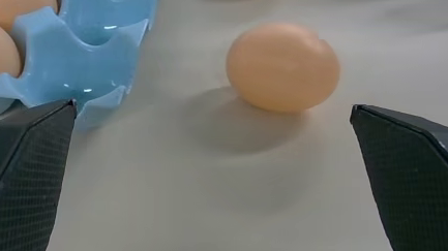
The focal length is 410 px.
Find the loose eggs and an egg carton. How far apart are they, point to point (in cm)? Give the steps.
Loose eggs: pixel (281, 66), depth: about 17.2 cm
Egg carton: pixel (79, 53), depth: about 18.8 cm
Difference in the image plane: about 9.0 cm
Depth difference = 18.8 - 17.2 = 1.6 cm
Total distance = sqrt(difference in the image plane^2 + depth difference^2) = sqrt(9.0^2 + 1.6^2) = 9.1 cm
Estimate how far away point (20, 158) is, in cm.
6.8
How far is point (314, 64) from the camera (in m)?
0.171
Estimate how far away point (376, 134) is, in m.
0.092
